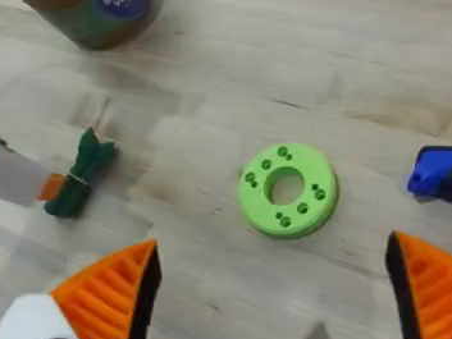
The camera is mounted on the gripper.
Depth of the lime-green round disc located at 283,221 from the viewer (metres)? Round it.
It's 0.41 m away.
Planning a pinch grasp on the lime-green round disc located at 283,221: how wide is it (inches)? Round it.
Close to 4 in.
